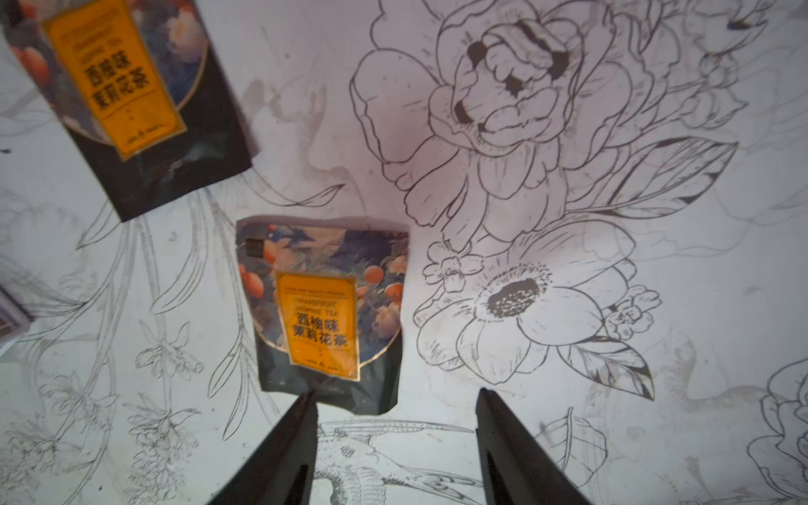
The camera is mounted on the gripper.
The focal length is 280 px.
how far in front of the tool tip is the orange-label tea bag seen at (315, 300), along the approach
In centimeters, please. Return JSON.
Answer:
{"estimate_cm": 4.1}
How should I move — left/right, up/down — so the gripper aims at the orange-label tea bag seen at (315, 300)? In centimeters, please. Return JSON. Count right and down as positive.
Answer:
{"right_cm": -3.7, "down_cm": -1.1}
